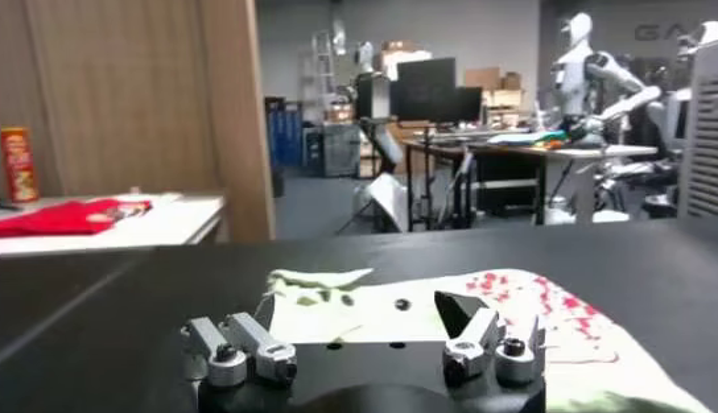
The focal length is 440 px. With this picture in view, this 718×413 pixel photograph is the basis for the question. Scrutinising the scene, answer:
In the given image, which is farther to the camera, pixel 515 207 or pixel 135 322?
pixel 515 207

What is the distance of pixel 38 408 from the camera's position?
306 millimetres

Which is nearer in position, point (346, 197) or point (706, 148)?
point (706, 148)

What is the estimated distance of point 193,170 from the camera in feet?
4.80

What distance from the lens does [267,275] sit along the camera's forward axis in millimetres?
553

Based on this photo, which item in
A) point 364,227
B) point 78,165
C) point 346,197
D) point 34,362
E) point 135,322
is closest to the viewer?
point 34,362

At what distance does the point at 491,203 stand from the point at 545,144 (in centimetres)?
240.1

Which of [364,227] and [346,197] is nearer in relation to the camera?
[364,227]

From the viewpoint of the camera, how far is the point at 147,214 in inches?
37.00

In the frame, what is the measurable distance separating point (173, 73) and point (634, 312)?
4.573 ft

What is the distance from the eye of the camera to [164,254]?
2.135ft

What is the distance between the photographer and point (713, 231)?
658 mm

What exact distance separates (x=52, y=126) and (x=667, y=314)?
1541mm

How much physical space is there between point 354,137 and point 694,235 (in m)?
5.75

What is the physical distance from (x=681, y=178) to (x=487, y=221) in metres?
2.34

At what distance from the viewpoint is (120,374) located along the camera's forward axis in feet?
1.14

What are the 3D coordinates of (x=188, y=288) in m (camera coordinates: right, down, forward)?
(-0.208, 0.099, 0.517)

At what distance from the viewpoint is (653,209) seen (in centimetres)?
302.6

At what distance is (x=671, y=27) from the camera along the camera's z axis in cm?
656.3

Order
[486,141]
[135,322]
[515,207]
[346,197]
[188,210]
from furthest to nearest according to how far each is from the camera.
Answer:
[346,197]
[515,207]
[486,141]
[188,210]
[135,322]

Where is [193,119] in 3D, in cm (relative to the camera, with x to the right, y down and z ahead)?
(-55.9, -29.3, 143.0)

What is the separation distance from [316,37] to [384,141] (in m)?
4.22

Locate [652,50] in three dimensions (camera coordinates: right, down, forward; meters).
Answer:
(4.478, -2.377, 6.722)
